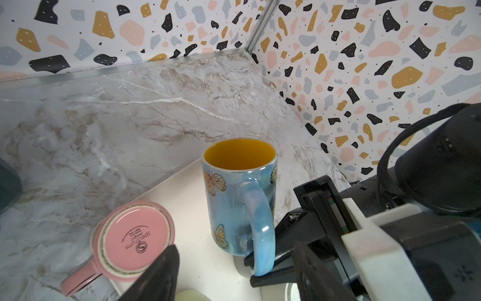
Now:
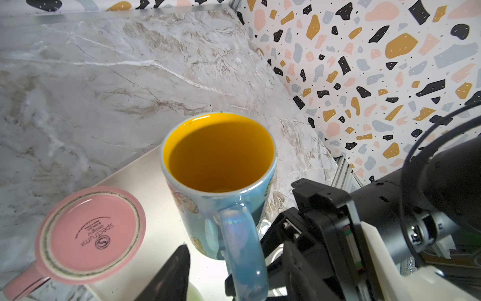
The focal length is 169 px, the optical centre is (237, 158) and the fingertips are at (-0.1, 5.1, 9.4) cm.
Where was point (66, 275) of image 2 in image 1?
[114, 271]
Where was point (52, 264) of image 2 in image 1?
[105, 261]
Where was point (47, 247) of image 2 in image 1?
[103, 247]
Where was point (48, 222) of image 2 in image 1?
[105, 227]
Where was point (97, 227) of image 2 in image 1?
[138, 234]
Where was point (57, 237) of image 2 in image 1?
[110, 239]
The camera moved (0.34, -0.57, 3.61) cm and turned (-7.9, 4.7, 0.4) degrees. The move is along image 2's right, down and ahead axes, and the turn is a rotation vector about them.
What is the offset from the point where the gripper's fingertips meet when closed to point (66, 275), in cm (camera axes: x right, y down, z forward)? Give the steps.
Match in image 1: (114, 271)
Lens distortion: small
Corrected for the turn = (114, 271) rotated by (7.9, -4.7, -0.4) degrees = (103, 247)
Parallax in x = 103 − 66 = 37 px
Pixels from centre = 103 − 237 = -134 px
Depth = (focal length × move right − pixels from centre × move ahead) ÷ parallax = (169 × 0.34 − (-134) × 3.61) ÷ 37 = (57.46 − (-483.74)) ÷ 37 = 541.2 ÷ 37 = 14.6 cm
Right of the camera ≈ -14.9 cm
Down from the camera ≈ 9.5 cm
From the fingertips = (right, down, depth) − fingertips = (-14.9, 9.5, 14.6) − (-0.1, 5.1, 9.4) = (-14.8, 4.4, 5.2) cm
Would the fingertips close on that exact spot? no
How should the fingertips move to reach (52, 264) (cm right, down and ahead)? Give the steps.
Match in image 1: (105, 261)
Lens distortion: small
Corrected for the turn = (105, 261) rotated by (7.9, -4.7, -0.4) degrees = (93, 238)
Parallax in x = 93 − 52 = 41 px
Pixels from centre = 93 − 237 = -144 px
Depth = (focal length × move right − pixels from centre × move ahead) ÷ parallax = (169 × 0.34 − (-144) × 3.61) ÷ 41 = (57.46 − (-519.84)) ÷ 41 = 577.3 ÷ 41 = 14.1 cm
Right of the camera ≈ -15.5 cm
Down from the camera ≈ 8.3 cm
From the fingertips = (right, down, depth) − fingertips = (-15.5, 8.3, 14.1) − (-0.1, 5.1, 9.4) = (-15.4, 3.2, 4.7) cm
Would the fingertips close on that exact spot? no
